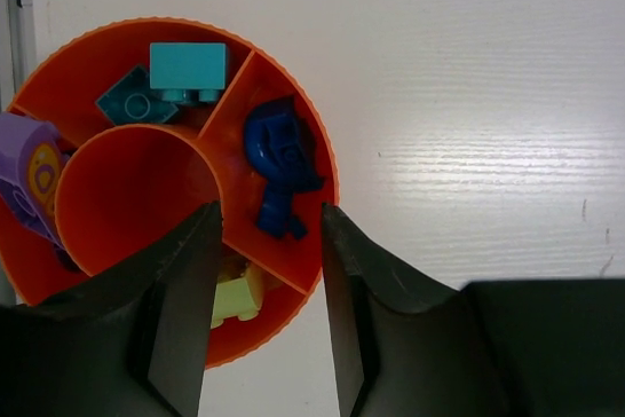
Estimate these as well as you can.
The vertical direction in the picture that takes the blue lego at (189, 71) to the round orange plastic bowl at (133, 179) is down.
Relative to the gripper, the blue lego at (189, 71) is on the left.
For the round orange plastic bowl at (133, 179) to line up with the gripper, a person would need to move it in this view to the right.
